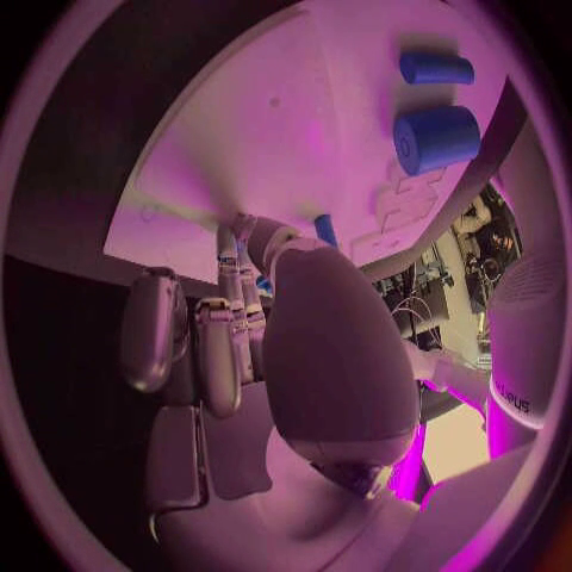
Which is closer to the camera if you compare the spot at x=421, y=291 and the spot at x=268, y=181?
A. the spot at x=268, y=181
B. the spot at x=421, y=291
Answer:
A
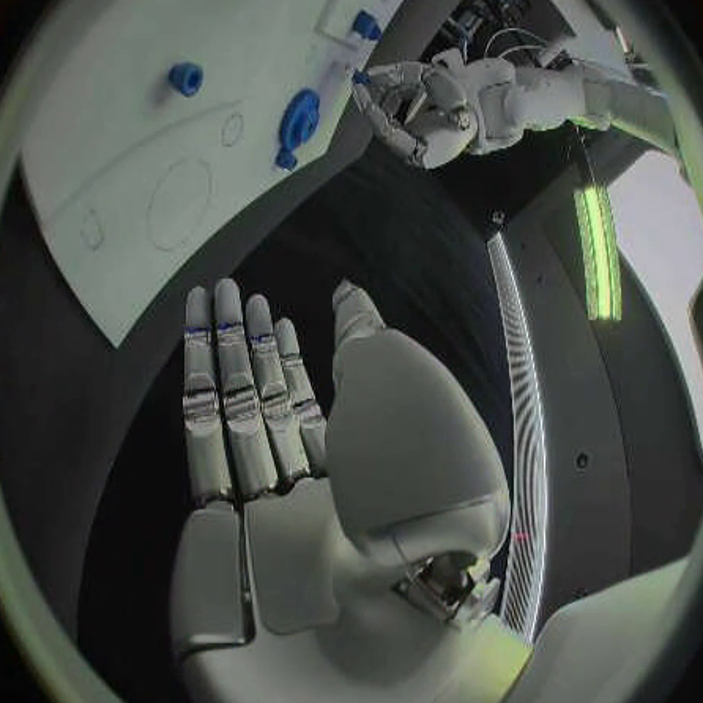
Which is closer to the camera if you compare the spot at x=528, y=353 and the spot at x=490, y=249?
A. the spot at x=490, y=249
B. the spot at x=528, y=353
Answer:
B
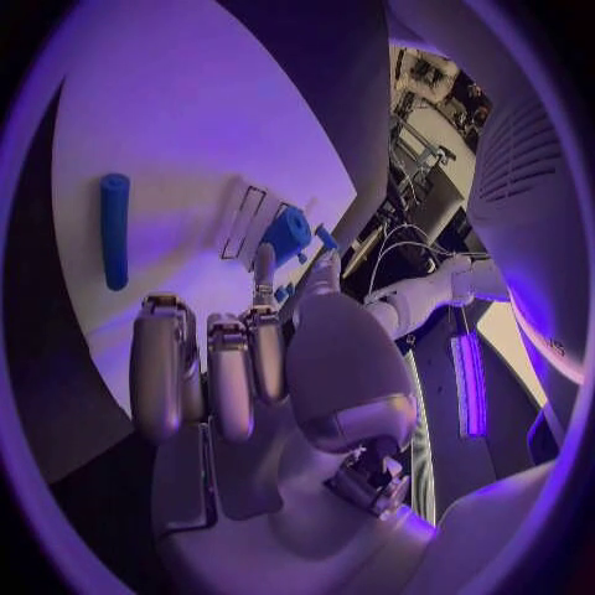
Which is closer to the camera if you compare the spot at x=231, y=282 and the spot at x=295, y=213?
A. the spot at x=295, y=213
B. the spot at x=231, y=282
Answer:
A
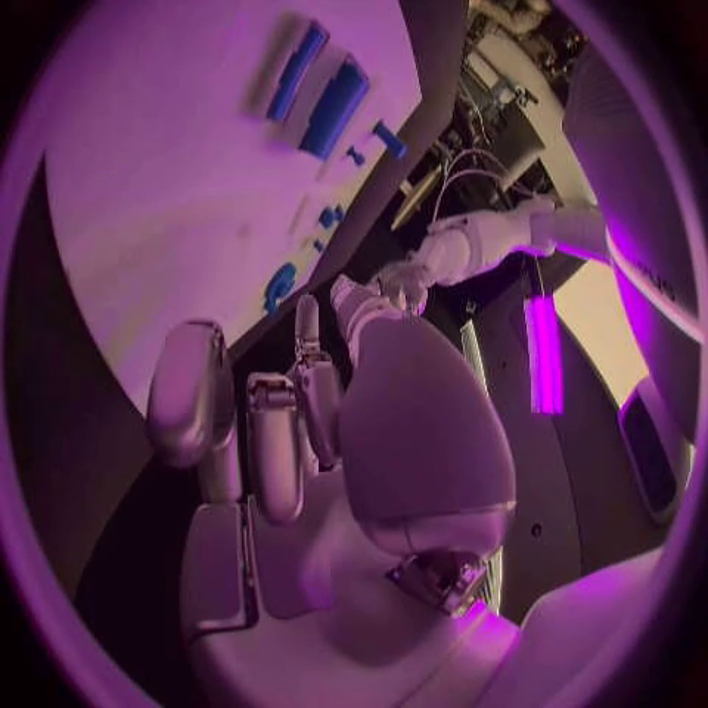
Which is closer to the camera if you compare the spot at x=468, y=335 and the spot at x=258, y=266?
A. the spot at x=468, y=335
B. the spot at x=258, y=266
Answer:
B
